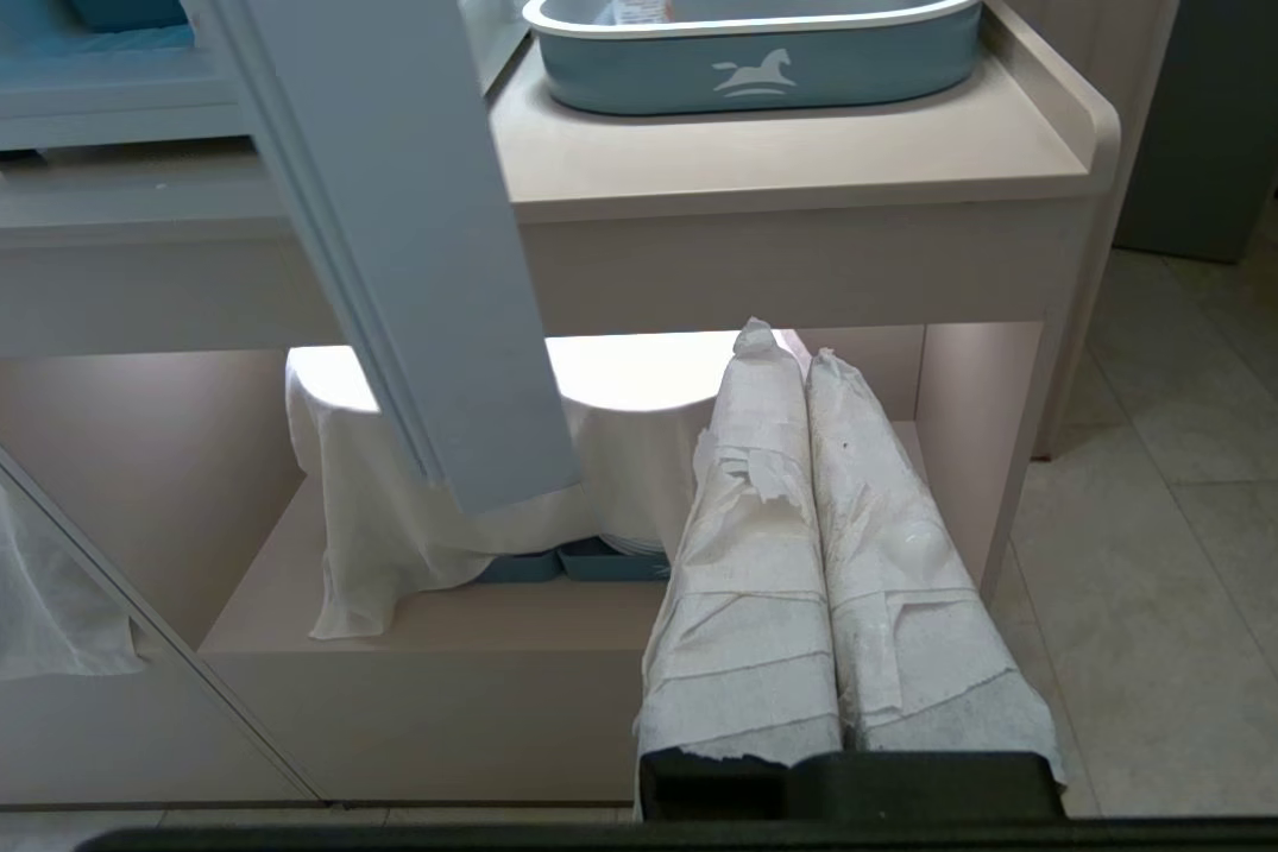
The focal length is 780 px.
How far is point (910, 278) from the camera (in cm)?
49.8
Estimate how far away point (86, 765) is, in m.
0.99
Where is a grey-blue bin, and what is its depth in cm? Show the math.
Location: (750, 55)
Edges: (542, 57), (975, 57)
Span in pixels = 975 - 542 = 433 px
Actual span ~ 31.3 cm
Distance from the camera = focal length * actual span / span in pixels = 780 * 31.3 / 433 = 56.4 cm
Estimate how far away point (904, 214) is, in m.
0.47
